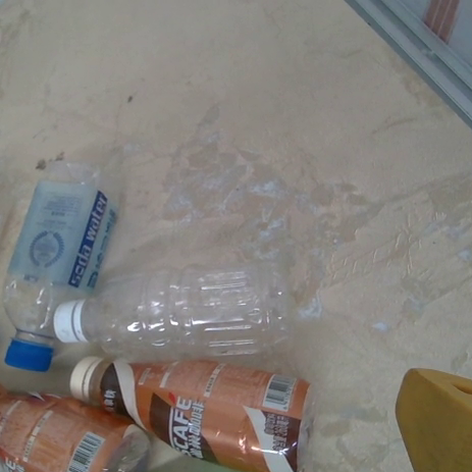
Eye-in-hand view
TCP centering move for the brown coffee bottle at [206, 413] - Right: 1 cm, down: 12 cm
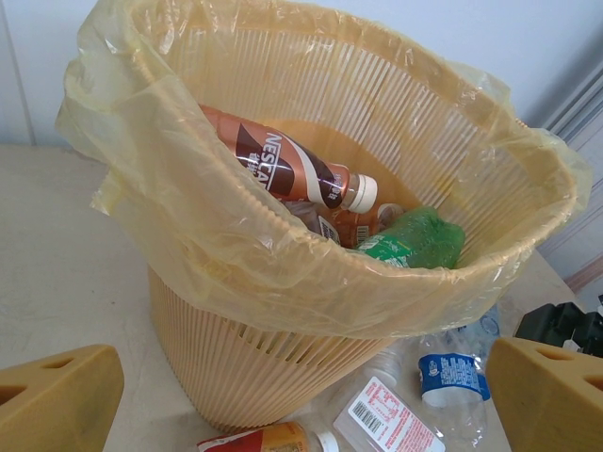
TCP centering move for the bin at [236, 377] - Left: 4 cm, down: 12 cm
